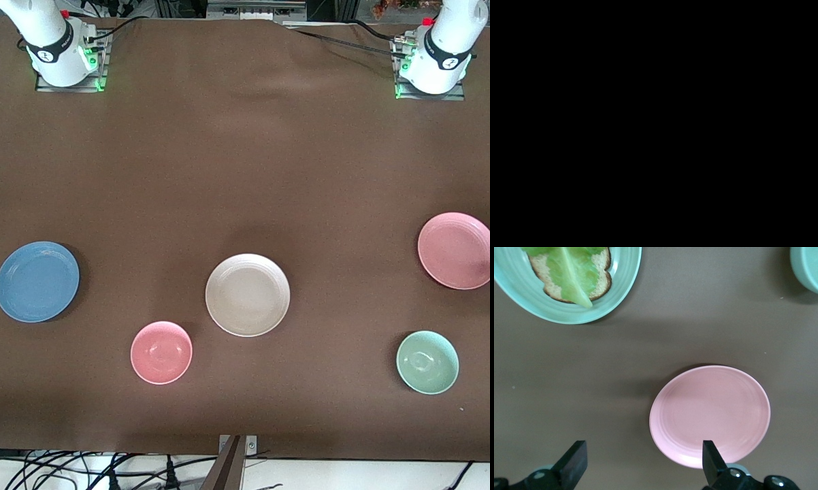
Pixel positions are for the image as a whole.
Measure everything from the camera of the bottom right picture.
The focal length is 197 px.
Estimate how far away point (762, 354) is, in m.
0.31
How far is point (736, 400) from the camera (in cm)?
33.3
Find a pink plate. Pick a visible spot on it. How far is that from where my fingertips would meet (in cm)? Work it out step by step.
Where the fingertips would meet: at (645, 444), depth ≈ 16.4 cm
Pink plate: at (710, 415), depth ≈ 34.4 cm
Forward = object depth - fingertip depth = 34.4 - 16.4 = 18.0 cm
Right of the fingertips ≈ 10.3 cm
Down from the fingertips ≈ 1.6 cm
Straight-line distance = sqrt(forward^2 + right^2 + down^2) = sqrt(18.0^2 + 10.3^2 + 1.6^2) = 20.8 cm
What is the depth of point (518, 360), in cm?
31.3
